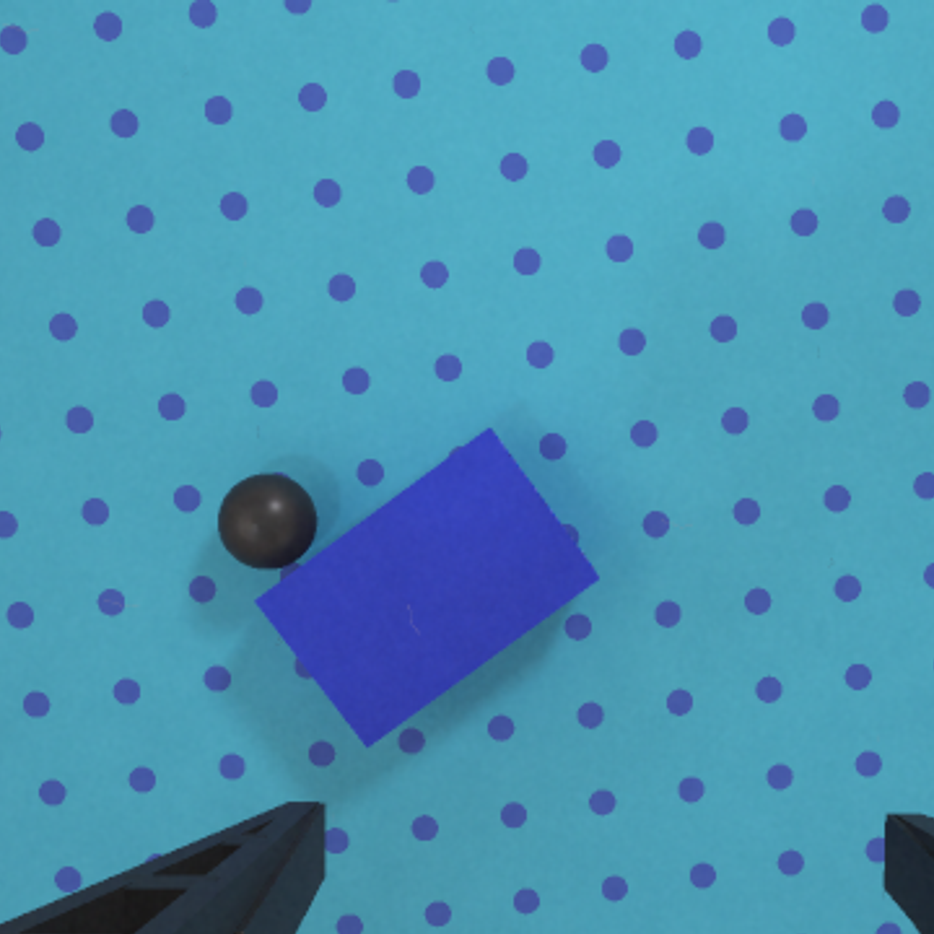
How far are you from the point at <489, 468>? Measure from the fingertips. Use centimeters.
=> 15.0 cm
Is the block @ <429, 587> to the gripper's left or to its right?
=> left
Quick check: fingertips to the ball @ <268, 522>, along the approach axis, how far (centimeters)?
=> 13.9 cm
Check the distance from my fingertips to the point at <211, 45>. Use centimeters.
=> 25.6 cm
What's the depth to the block @ <429, 587> (centimeters)?
=> 27.0 cm
